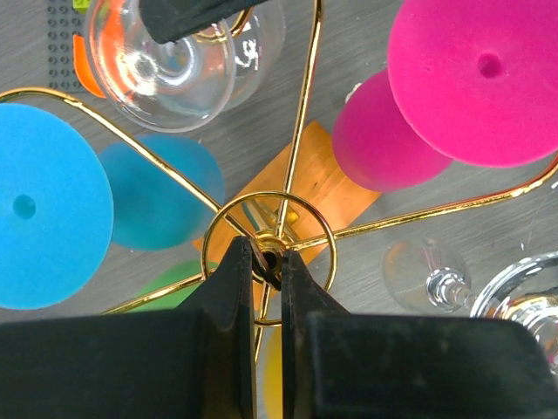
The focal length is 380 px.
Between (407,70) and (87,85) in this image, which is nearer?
(407,70)

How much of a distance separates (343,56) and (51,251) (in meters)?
0.42

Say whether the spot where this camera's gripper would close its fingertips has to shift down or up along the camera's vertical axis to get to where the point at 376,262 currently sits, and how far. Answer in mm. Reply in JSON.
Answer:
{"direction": "down", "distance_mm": 47}

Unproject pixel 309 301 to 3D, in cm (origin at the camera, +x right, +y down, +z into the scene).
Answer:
(0.7, 2.1, 8.8)

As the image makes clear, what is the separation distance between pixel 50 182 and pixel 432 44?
145 millimetres

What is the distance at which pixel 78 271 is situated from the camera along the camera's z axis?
136mm

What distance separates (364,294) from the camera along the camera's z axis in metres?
0.47

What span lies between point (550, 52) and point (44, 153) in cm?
18.1

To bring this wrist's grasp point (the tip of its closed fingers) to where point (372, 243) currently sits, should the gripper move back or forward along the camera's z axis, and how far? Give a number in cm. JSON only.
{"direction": "forward", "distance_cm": 31.8}

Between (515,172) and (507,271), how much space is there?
12.0 cm

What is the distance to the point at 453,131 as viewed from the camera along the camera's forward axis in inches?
5.13

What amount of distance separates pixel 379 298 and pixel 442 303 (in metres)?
0.07

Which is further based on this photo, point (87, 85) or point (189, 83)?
point (87, 85)

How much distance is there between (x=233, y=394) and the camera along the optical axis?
0.06m

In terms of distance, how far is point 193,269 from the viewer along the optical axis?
480 mm

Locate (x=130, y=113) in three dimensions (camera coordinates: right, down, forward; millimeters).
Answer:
(-57, -37, 145)

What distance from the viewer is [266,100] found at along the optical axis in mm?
474

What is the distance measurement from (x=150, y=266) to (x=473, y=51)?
44.8 centimetres

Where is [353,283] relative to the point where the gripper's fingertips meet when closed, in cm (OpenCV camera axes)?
(9.6, 7.3, 32.2)

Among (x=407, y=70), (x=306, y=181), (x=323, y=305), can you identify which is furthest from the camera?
(x=306, y=181)

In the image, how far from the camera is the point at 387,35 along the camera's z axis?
462 mm

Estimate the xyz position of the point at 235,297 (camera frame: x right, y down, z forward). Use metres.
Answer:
(-0.010, 0.021, 0.090)

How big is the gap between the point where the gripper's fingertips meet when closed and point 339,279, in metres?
0.34

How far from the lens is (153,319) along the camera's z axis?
35 millimetres

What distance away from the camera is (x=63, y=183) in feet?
0.44

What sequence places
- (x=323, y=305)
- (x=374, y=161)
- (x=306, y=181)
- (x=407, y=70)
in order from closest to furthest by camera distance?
(x=323, y=305) → (x=407, y=70) → (x=374, y=161) → (x=306, y=181)

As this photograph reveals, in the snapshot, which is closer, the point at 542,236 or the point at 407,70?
the point at 407,70
